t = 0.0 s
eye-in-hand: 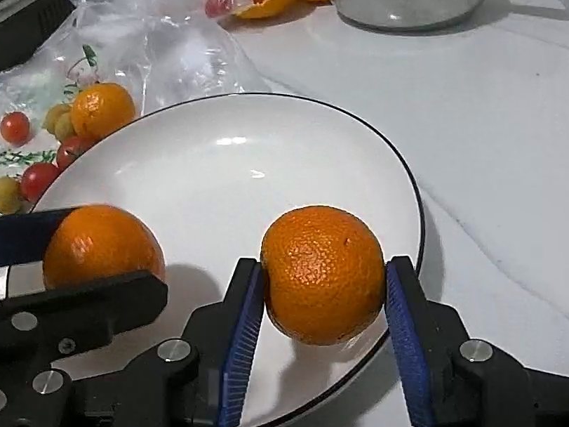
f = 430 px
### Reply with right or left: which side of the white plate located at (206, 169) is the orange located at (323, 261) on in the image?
right

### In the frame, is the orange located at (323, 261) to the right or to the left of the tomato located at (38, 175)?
right

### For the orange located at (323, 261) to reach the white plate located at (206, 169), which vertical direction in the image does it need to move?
up

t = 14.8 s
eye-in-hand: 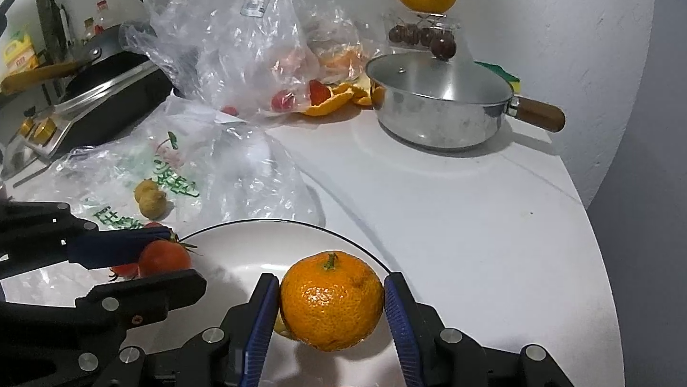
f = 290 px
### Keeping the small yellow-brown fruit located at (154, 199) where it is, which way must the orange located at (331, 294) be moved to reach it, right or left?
left

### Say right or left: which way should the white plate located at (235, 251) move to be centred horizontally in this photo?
right

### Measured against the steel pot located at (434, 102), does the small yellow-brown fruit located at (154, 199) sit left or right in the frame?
left

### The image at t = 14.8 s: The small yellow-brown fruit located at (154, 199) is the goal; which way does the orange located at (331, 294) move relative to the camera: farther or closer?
farther

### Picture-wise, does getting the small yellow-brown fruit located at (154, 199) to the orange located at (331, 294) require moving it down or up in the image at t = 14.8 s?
down

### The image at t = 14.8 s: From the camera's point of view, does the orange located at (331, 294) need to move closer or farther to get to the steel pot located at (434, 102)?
farther

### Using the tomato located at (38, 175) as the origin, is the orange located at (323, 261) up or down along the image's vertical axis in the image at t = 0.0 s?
down

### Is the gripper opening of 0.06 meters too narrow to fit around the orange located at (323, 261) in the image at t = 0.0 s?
no

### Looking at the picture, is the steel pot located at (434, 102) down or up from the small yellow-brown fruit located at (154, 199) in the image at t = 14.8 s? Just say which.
up

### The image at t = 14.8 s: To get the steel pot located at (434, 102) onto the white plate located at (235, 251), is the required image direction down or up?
down

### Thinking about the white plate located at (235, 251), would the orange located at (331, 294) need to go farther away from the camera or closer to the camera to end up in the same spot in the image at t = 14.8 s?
farther

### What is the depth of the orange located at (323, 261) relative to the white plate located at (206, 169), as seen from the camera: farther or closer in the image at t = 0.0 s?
closer

